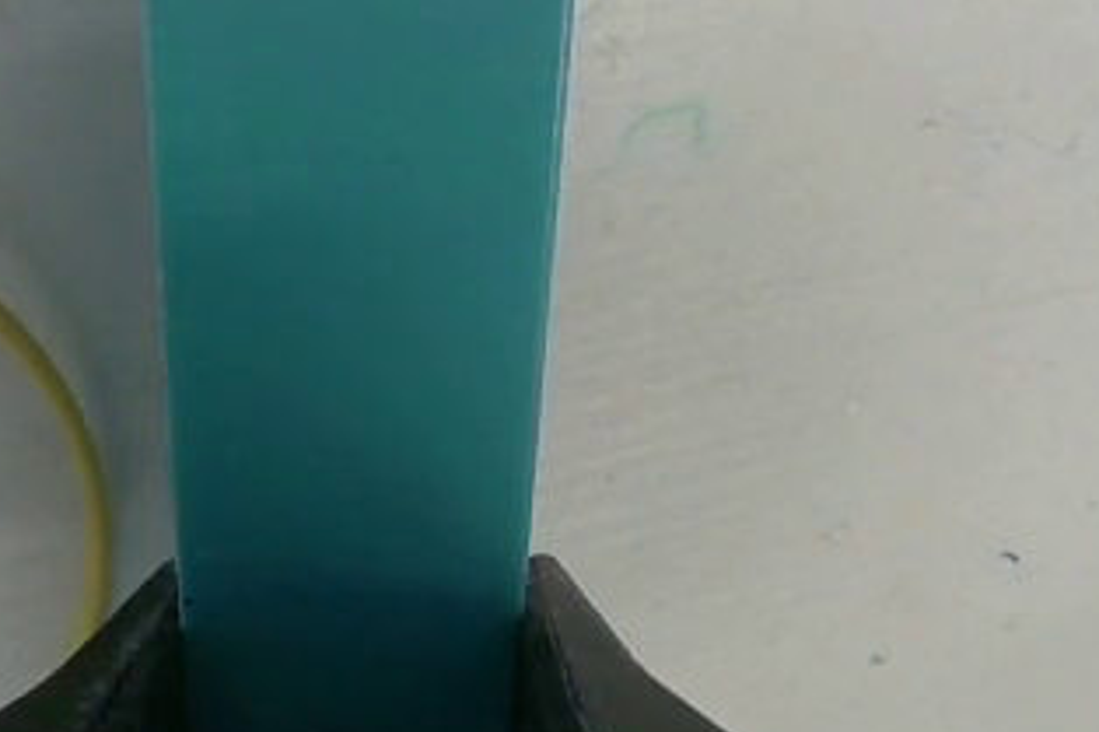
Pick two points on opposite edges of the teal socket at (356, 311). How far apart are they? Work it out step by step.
Physical size ≈ 3.1 cm
Opposite edges: (162, 311), (547, 311)
Size in pixels = 547 - 162 = 385 px
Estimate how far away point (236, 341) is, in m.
0.110
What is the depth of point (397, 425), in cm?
11.4
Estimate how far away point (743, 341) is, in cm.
20.3
